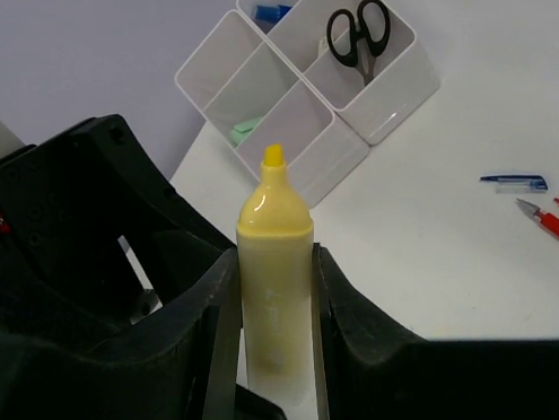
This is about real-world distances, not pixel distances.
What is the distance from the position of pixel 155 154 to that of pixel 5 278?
52.7 centimetres

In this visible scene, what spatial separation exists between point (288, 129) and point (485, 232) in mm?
199

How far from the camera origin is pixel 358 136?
41.8cm

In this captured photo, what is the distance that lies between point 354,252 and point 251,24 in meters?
0.236

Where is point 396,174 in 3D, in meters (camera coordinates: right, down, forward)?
(0.110, -0.033, 0.414)

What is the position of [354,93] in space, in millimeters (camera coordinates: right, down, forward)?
(72, -112, 424)

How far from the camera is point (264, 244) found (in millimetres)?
132

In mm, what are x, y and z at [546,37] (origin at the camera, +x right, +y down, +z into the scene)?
(227, -147, 367)

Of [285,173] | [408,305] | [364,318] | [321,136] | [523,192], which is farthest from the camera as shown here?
[321,136]

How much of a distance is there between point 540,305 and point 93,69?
527 mm

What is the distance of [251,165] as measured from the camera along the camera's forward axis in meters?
0.427

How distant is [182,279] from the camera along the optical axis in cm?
19.4

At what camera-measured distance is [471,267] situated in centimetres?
34.4

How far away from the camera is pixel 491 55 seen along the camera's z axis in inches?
15.46

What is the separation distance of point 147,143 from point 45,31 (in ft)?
0.608

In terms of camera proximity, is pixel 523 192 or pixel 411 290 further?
pixel 411 290

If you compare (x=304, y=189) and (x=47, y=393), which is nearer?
(x=47, y=393)

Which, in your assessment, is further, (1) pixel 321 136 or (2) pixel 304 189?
(2) pixel 304 189

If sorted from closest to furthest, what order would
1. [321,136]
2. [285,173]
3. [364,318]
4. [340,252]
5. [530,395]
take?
1. [530,395]
2. [364,318]
3. [285,173]
4. [321,136]
5. [340,252]

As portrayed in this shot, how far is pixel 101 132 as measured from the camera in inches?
7.02

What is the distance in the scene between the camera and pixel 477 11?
417 millimetres

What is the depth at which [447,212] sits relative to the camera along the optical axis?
14.59 inches

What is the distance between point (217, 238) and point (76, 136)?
6.9 cm
